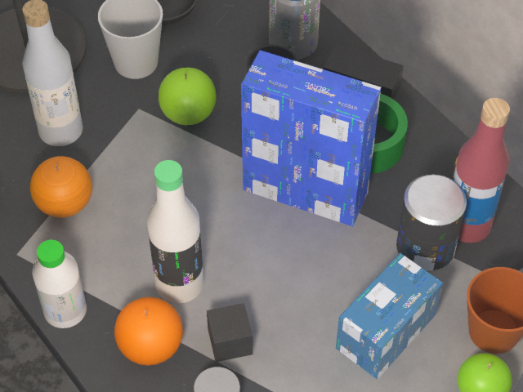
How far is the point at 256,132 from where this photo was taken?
58.65 inches

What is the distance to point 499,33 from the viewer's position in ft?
5.85

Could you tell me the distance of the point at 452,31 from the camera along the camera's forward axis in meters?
1.88

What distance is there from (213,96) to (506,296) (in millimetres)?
465

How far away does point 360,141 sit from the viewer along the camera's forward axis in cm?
142.4

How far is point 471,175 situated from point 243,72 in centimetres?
41.4

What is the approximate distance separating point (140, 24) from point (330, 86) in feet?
1.30

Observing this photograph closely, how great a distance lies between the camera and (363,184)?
1534 mm

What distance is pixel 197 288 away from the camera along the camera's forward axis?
1495 mm

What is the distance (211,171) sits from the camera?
63.70 inches

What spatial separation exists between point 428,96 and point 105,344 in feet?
2.66

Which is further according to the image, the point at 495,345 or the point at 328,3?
the point at 328,3

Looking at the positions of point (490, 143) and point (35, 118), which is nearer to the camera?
point (490, 143)

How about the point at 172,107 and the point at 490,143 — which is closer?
the point at 490,143

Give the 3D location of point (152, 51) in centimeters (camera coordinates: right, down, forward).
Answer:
(-14.8, -19.7, 167.2)

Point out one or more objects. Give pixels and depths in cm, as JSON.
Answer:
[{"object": "box", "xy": [388, 315], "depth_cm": 140.3}, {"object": "bottle", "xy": [175, 238], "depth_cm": 138.6}]

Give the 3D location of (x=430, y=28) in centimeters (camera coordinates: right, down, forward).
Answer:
(26.5, -26.2, 192.8)

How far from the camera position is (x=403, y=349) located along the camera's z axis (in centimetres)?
146.0
